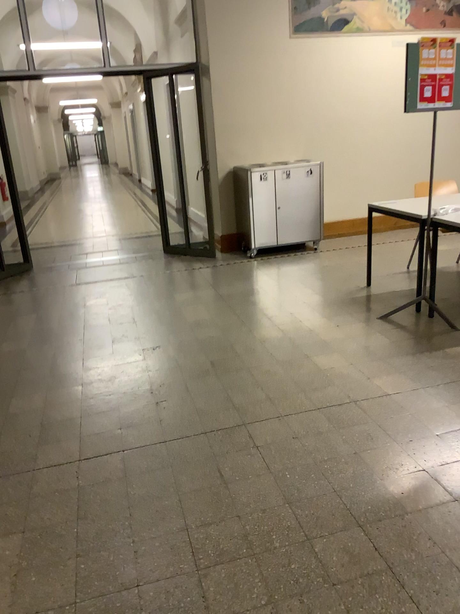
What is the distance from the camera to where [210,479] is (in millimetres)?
2150

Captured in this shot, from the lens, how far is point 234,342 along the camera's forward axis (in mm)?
3520

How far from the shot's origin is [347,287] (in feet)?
14.7

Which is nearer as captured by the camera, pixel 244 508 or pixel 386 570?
pixel 386 570

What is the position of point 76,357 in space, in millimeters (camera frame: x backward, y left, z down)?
(-3477, 1037, 389)

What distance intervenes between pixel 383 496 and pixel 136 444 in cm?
115

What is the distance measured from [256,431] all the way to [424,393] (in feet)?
3.04

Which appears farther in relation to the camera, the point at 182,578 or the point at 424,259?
the point at 424,259

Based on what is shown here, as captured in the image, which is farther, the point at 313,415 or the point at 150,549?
the point at 313,415

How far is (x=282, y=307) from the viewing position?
414 cm

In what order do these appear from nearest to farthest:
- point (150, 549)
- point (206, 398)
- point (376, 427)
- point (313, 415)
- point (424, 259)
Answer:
point (150, 549) → point (376, 427) → point (313, 415) → point (206, 398) → point (424, 259)

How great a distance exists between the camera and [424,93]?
3.30m

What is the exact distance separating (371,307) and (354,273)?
1.00 meters

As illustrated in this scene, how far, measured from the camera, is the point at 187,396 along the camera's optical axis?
9.43ft

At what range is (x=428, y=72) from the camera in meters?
3.27

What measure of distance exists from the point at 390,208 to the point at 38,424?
2884 mm

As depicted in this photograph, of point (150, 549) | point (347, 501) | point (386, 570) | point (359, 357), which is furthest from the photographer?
point (359, 357)

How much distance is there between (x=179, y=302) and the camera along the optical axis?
4441 millimetres

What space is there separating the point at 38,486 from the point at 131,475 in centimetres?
40

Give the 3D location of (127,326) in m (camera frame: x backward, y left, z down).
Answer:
(-3.97, 0.79, 0.20)

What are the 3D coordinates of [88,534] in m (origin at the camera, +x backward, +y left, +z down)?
(-1.90, 0.52, 0.87)

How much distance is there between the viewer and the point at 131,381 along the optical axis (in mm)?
3082

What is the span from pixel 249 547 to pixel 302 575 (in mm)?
212
